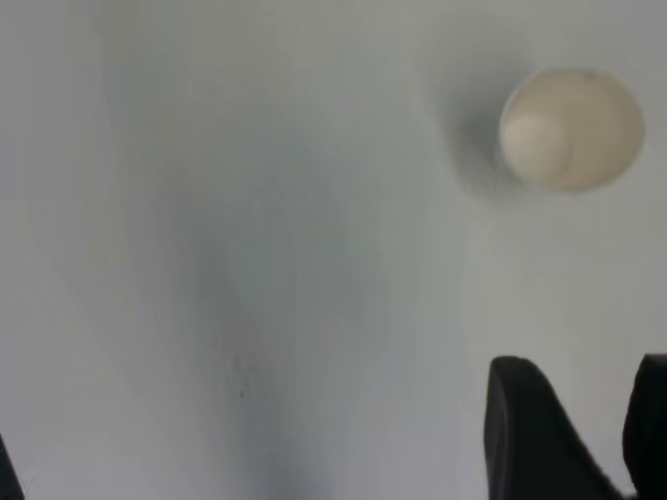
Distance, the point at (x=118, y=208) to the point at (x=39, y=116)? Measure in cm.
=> 10.3 centimetres
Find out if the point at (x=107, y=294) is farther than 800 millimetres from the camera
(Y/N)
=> N
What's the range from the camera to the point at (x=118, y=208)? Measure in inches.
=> 21.1 inches
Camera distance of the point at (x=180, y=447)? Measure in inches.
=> 21.1 inches
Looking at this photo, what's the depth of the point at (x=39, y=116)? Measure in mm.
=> 540 millimetres
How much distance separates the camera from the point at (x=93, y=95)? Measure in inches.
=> 21.2 inches
